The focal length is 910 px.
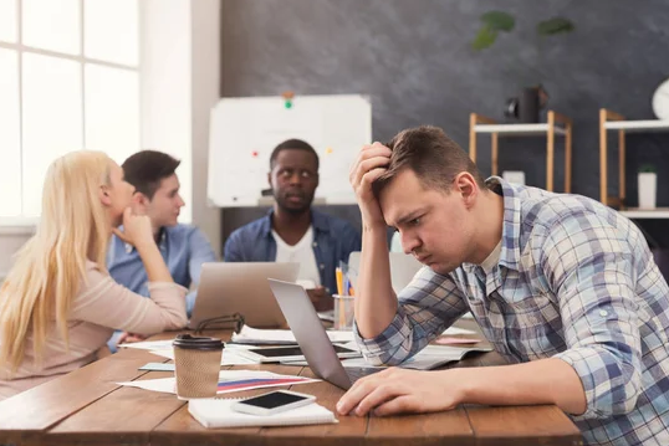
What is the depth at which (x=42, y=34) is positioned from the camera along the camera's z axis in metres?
4.10

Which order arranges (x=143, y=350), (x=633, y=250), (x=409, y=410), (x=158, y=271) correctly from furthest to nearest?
(x=158, y=271), (x=143, y=350), (x=633, y=250), (x=409, y=410)

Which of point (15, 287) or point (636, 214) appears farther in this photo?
point (636, 214)

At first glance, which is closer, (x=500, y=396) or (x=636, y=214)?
(x=500, y=396)

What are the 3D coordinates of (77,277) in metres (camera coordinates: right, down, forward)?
(-0.66, 0.14, 2.36)

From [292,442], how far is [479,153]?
3770 millimetres

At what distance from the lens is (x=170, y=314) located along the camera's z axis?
257 centimetres

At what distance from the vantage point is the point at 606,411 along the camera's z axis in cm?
138

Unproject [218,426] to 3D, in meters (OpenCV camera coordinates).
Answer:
(-0.16, 0.28, 1.24)

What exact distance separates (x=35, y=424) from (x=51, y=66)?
10.4 ft

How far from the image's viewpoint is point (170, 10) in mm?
4763

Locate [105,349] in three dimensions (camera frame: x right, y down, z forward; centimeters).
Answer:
(-64, 35, 255)

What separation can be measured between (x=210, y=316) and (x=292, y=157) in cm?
168

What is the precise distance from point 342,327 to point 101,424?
127 cm

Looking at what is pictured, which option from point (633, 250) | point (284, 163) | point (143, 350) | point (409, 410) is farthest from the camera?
point (284, 163)

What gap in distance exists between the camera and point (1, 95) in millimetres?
3853

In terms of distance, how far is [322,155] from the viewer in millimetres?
4653

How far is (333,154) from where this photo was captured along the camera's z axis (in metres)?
4.66

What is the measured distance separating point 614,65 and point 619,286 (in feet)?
11.4

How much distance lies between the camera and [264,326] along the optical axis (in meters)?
2.67

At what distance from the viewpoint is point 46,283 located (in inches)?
91.4

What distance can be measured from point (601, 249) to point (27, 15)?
3.23 metres

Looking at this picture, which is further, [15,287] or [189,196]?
[189,196]
